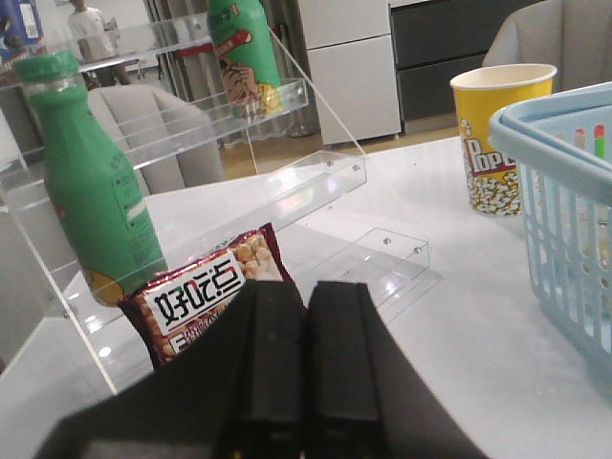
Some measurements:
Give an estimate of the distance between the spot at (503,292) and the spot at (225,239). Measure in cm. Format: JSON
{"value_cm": 28.6}
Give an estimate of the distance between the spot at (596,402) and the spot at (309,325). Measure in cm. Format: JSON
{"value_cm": 34.7}
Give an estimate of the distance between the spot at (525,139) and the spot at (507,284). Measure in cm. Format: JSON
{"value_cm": 20.7}
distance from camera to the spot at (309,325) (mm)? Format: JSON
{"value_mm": 97}
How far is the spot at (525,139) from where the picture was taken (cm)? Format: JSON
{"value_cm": 33.8}
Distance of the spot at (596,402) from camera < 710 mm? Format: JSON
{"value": true}
